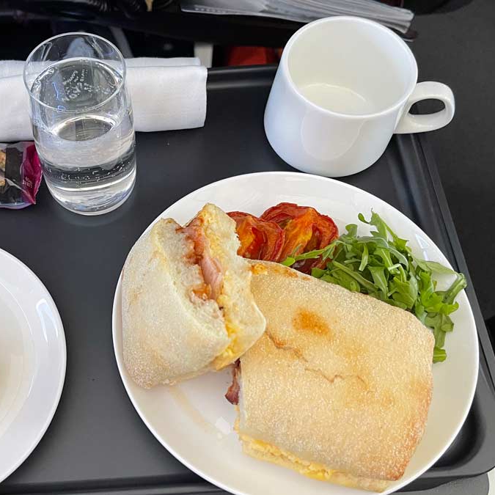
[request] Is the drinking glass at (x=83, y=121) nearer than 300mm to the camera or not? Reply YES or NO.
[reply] NO
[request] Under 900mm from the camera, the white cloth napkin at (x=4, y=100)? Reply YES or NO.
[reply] YES
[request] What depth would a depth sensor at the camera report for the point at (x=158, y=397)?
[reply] ~483mm
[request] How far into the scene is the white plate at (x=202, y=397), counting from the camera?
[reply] ~487mm
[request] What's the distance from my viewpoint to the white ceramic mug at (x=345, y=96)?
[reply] ~561mm
